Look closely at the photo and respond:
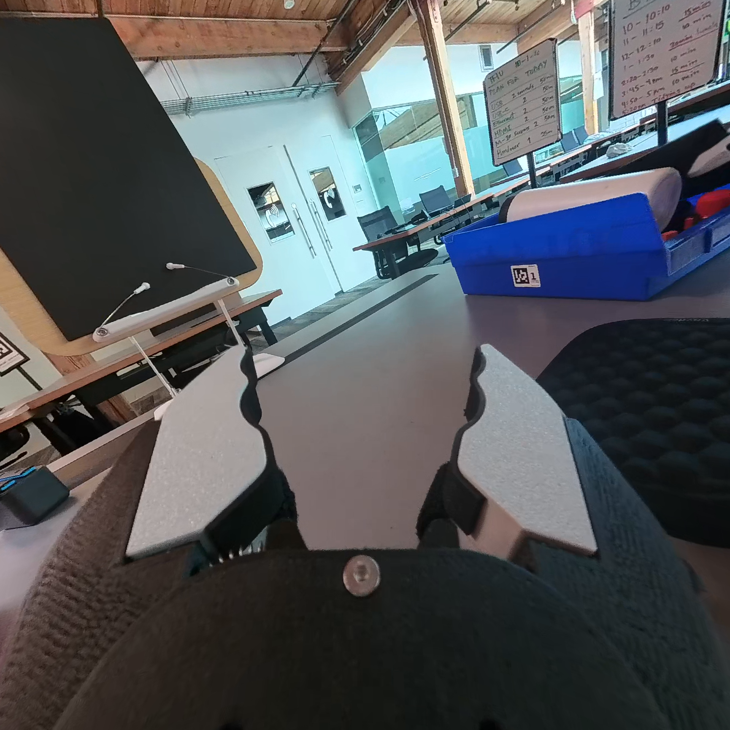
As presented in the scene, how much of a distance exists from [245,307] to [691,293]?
5.697 feet

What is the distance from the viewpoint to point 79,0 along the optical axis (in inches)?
105.95

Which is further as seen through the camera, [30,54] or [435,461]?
[30,54]

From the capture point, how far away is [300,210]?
16.126ft

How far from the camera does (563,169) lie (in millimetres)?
3788

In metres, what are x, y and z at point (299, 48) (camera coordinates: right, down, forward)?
(-0.863, -4.142, 4.008)

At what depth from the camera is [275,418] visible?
1.205 feet

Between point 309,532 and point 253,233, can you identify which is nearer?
point 309,532

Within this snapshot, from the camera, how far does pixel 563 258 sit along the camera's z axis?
0.342 metres

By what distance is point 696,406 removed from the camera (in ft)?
0.519

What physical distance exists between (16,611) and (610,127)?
6.344 metres

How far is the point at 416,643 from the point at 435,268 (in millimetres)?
879

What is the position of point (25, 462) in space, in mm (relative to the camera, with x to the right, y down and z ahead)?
(-2682, 773, 2418)

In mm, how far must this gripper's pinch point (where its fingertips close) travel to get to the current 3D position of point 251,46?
5376

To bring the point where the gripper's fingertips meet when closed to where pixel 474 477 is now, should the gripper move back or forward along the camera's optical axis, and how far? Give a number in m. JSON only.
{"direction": "back", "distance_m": 0.074}

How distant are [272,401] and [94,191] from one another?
16.03 inches

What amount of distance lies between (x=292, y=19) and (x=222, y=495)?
19.408ft

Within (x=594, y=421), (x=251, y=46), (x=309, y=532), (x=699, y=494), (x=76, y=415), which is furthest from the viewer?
(x=251, y=46)

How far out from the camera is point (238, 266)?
0.532 meters

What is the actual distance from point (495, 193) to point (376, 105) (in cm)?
325.5

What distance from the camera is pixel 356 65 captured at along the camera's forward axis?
453.3 centimetres

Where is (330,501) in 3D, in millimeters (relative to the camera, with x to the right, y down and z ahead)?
(-24, 96, 216)

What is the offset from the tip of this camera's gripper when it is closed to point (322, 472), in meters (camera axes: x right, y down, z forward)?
(-0.033, 0.097, 0.103)

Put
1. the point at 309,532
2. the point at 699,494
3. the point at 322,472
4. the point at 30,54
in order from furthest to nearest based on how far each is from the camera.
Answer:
the point at 30,54
the point at 322,472
the point at 309,532
the point at 699,494

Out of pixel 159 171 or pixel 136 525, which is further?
pixel 159 171

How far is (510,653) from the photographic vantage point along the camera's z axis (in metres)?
0.041

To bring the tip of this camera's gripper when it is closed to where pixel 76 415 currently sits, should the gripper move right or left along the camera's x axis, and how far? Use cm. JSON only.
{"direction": "left", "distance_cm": 159.2}
